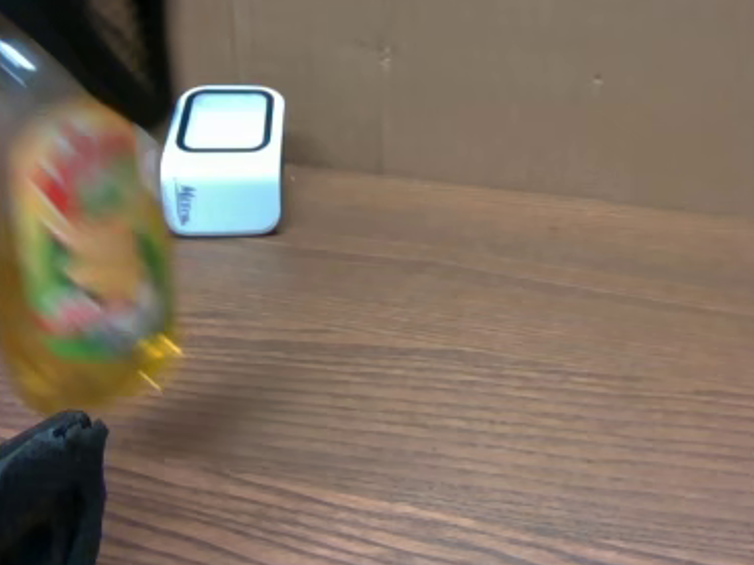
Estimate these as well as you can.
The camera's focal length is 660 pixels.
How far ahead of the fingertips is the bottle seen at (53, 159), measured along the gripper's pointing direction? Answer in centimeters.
12.0 centimeters
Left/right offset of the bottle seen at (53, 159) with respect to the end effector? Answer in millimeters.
Left: 125 millimeters
